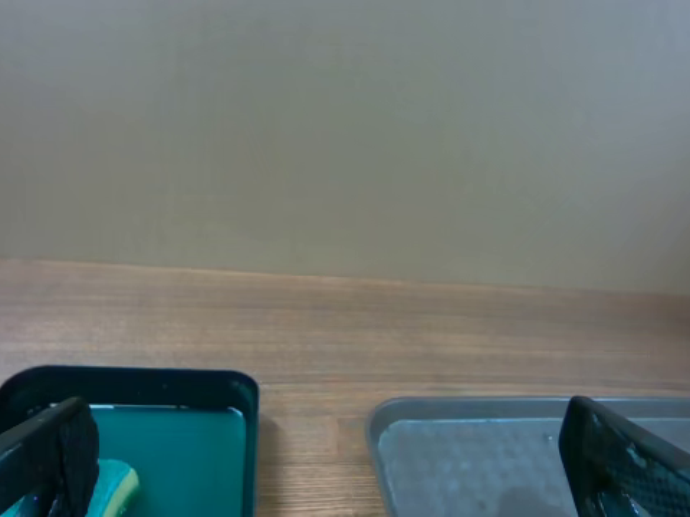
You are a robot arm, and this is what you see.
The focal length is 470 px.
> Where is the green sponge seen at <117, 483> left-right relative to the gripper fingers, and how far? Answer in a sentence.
To line the gripper up with the green sponge seen at <117, 483>, it needs to move 5.2 inches left.
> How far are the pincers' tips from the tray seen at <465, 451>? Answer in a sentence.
The separation between the fingertips and the tray seen at <465, 451> measures 13.2 inches.
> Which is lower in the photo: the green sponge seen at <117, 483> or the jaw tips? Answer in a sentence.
The green sponge seen at <117, 483> is lower in the photo.
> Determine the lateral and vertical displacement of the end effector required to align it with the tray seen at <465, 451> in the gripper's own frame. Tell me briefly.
The gripper should go 4.4 inches right and 9.4 inches down.
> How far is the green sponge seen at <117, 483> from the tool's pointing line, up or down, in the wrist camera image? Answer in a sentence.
Seen from the wrist camera, the green sponge seen at <117, 483> sits off the gripper axis vertically, at 7.1 inches down.
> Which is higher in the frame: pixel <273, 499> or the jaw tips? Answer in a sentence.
In the frame, the jaw tips appear higher than pixel <273, 499>.
